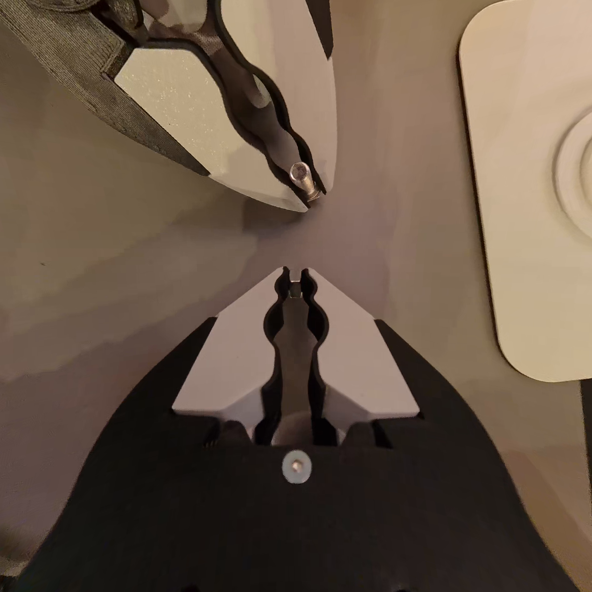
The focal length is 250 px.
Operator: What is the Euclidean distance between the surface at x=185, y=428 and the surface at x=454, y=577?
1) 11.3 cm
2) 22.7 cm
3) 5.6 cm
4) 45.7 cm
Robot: 3)
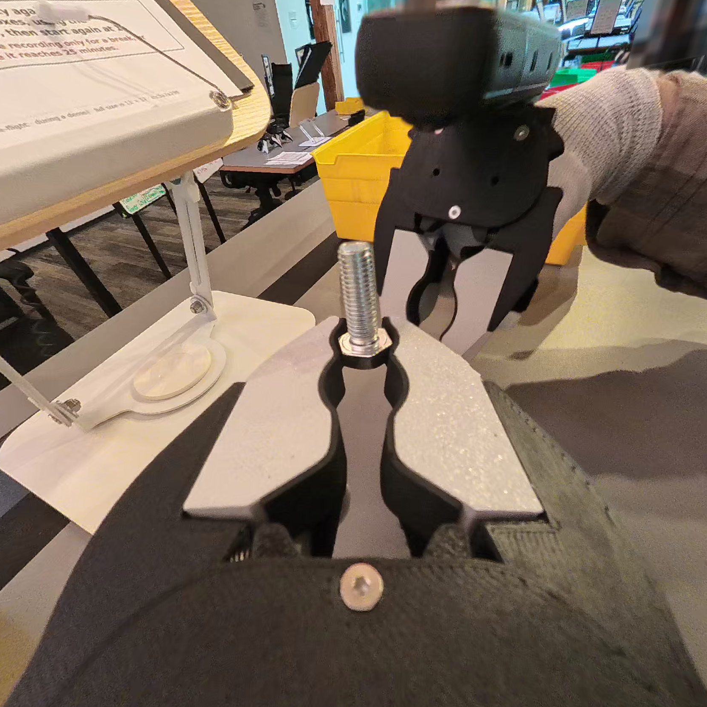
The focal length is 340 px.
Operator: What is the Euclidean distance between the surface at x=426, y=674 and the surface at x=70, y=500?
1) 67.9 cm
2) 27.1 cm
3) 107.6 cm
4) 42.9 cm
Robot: 2)
